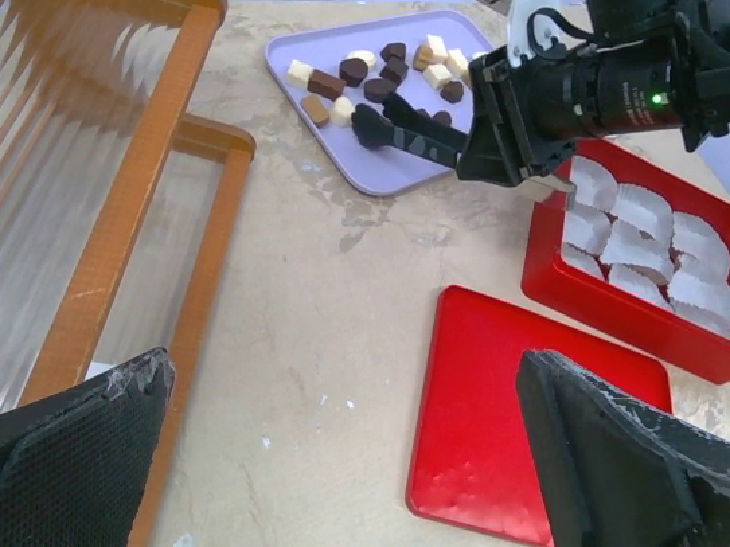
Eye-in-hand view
the spot at pixel (402,14) compared to the spot at pixel (241,202), nearer:
spot at pixel (241,202)
further back: the spot at pixel (625,74) or the purple tray @ (381,171):
purple tray @ (381,171)
nearer of the spot at pixel (132,471) and the spot at pixel (315,195):
spot at pixel (132,471)
